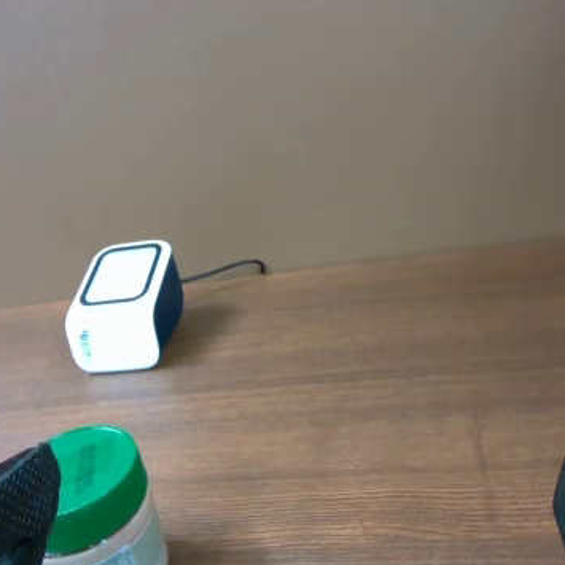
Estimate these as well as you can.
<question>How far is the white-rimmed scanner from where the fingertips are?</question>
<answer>41.5 centimetres</answer>
